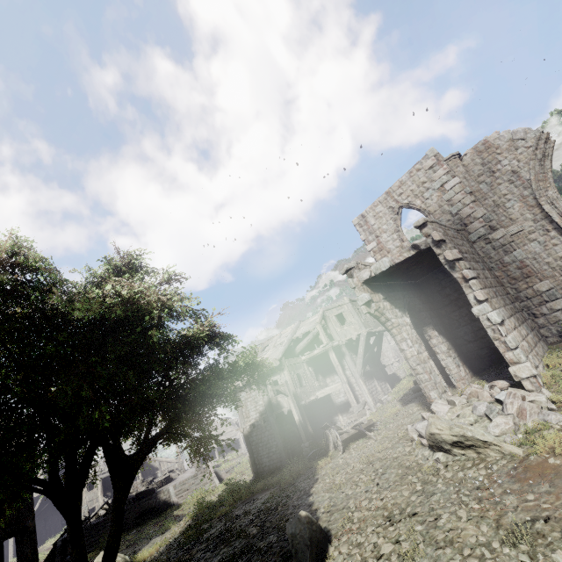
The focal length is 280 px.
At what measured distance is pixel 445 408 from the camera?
29.6 ft

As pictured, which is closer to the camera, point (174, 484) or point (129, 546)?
point (129, 546)

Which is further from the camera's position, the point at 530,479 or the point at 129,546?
the point at 129,546

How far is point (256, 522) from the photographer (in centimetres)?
1035

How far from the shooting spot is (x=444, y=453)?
7551 millimetres

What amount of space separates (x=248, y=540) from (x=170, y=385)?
558 cm

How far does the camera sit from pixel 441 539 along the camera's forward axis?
16.3 feet

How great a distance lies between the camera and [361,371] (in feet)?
69.2

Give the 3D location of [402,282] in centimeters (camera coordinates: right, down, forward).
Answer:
(629, 7, 1452)

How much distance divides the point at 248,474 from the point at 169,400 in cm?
2134

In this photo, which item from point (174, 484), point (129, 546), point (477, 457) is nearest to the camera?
point (477, 457)

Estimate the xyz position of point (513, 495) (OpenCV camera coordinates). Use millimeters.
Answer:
(4207, 3889, 5090)

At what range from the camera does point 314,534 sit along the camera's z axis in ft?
20.6

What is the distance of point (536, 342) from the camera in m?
10.7

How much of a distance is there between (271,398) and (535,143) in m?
19.7

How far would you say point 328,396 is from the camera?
22.0 meters

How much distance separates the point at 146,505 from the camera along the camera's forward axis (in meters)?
24.1

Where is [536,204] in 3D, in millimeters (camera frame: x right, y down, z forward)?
(11277, -3397, 12422)

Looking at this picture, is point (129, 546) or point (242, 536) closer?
point (242, 536)

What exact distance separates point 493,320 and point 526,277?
5352 millimetres

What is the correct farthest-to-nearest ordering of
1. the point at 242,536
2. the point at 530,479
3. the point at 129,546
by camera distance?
the point at 129,546 → the point at 242,536 → the point at 530,479

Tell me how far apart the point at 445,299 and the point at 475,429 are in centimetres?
931

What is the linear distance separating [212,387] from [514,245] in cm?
1411
